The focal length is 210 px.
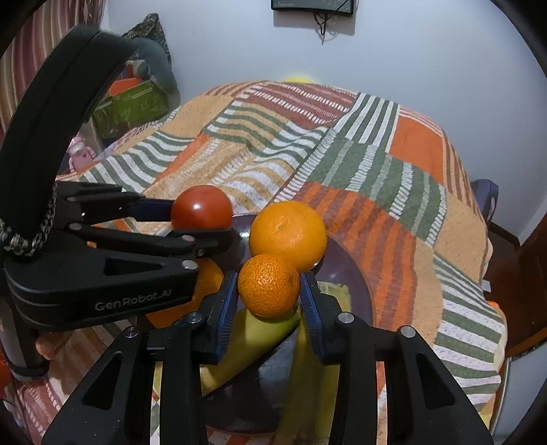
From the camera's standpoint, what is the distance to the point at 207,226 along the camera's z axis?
138mm

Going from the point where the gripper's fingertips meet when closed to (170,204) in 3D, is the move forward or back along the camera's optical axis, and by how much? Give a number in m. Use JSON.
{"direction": "forward", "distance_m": 0.026}

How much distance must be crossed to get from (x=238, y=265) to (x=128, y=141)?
1.137ft

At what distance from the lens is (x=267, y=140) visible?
31.2 centimetres

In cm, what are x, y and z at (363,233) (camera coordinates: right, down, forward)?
(10.9, 0.8, 22.3)

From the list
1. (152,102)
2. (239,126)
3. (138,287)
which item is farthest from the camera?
(152,102)

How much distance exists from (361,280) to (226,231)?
0.368 ft

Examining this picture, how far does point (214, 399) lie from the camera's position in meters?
0.106

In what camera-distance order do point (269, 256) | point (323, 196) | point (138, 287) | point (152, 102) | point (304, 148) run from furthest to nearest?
1. point (152, 102)
2. point (304, 148)
3. point (323, 196)
4. point (269, 256)
5. point (138, 287)

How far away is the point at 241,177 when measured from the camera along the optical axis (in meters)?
0.251

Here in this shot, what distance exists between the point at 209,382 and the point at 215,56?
1.425 metres

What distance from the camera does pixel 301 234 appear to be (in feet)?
0.502

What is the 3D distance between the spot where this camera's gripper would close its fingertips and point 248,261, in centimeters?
2.4

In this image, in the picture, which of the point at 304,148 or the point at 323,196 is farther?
the point at 304,148

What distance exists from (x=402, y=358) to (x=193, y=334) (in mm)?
74

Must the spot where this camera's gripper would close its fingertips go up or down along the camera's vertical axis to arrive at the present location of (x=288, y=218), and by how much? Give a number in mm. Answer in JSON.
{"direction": "up", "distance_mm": 43}

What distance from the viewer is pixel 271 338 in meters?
0.121

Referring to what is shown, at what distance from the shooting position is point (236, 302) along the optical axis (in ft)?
0.337

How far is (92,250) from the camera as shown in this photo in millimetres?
60

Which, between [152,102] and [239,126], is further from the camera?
[152,102]

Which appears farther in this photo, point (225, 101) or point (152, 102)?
point (152, 102)

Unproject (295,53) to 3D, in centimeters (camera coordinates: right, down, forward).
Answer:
(14.8, -89.5, 81.8)

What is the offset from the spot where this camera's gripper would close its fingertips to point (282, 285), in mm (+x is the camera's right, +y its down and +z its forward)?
(6, -6, -24)

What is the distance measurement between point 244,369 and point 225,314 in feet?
0.263

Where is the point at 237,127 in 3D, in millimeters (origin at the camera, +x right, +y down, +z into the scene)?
(-48, -160, 314)

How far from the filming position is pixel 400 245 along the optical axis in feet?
0.705

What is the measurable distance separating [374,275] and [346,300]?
0.070 meters
